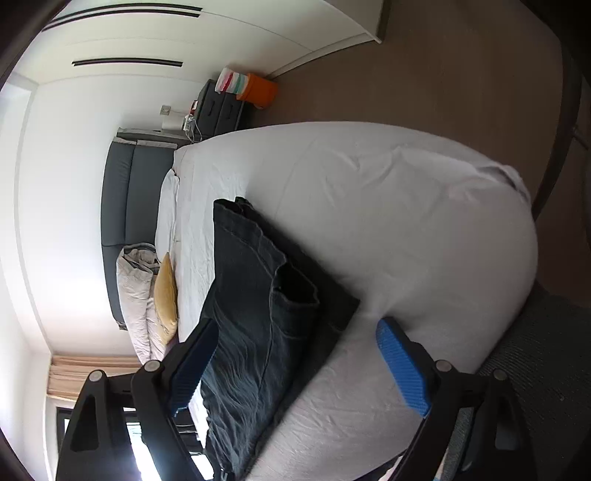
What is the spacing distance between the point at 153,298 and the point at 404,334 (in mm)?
1971

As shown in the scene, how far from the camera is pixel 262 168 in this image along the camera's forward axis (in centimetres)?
23.8

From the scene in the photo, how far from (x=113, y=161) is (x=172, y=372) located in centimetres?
233.9

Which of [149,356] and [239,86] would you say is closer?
[239,86]

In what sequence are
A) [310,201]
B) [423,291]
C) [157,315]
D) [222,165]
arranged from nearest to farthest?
[423,291]
[310,201]
[222,165]
[157,315]

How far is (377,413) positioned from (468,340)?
70 mm

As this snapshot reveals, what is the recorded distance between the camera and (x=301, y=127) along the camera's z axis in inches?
6.94

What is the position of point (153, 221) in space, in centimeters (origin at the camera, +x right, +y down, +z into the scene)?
(-133.7, -31.1, 184.2)

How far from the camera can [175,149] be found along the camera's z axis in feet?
5.55

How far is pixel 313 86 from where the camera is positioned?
101.6 cm

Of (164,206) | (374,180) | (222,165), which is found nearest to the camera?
(374,180)

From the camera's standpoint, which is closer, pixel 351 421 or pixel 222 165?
pixel 351 421

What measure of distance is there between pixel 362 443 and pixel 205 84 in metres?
2.23

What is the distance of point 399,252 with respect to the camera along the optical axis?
10.4 centimetres

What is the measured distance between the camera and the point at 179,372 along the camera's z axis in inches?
2.62

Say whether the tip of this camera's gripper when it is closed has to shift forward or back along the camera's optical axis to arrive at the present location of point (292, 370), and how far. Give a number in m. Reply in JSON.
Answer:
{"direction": "forward", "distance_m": 0.025}

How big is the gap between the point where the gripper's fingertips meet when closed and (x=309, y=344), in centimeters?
3.5

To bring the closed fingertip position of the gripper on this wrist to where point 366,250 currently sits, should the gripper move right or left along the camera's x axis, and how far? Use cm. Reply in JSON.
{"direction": "right", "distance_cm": 3.9}

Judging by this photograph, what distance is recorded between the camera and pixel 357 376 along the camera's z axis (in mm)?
120

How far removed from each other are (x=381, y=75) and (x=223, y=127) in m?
1.32

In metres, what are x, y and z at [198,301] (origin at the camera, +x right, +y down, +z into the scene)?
(-0.246, 0.122, 0.538)

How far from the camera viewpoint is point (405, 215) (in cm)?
10.1

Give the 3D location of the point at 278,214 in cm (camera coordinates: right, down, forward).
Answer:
(-1.4, -3.7, 20.5)

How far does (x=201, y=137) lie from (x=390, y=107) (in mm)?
1454

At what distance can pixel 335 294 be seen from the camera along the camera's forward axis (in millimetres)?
138

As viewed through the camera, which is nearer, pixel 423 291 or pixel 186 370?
pixel 186 370

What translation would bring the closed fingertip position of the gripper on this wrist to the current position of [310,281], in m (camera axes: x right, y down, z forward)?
(0.010, -0.019, 0.018)
